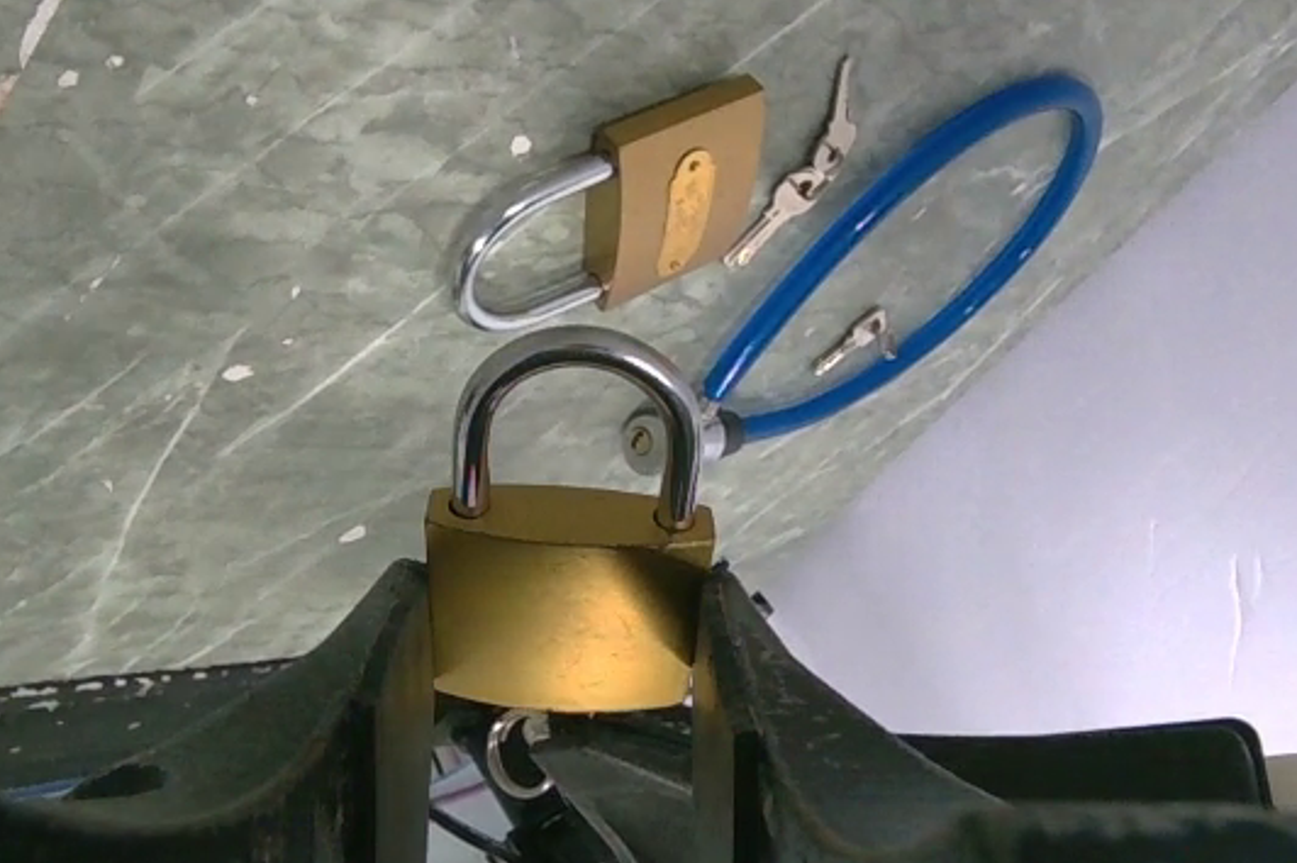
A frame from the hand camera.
Input: Rotating the picture 90 degrees counterclockwise, which would sit farther right, the key at pixel (800, 186) or the brass padlock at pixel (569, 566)?
Output: The brass padlock
Input: Looking at a see-through print of this image from the printed side, is the key at pixel (800, 186) to the right or left of the brass padlock?
Output: Right
Input: Towing the key at pixel (800, 186) and the brass padlock away from the lens together, is the key at pixel (800, 186) the trailing one?
Output: No
Input: Would the camera flash's light be stronger by the time it reached the brass padlock than at the key at pixel (800, 186)?
Output: Yes
Input: When handing tools across in bottom-to-top image order, which of the brass padlock or the key at pixel (800, 186) passes over last?
Output: The key
Input: Reading the image from right to left, which do you come to first, the brass padlock or the key at pixel (800, 186)?
Output: The key
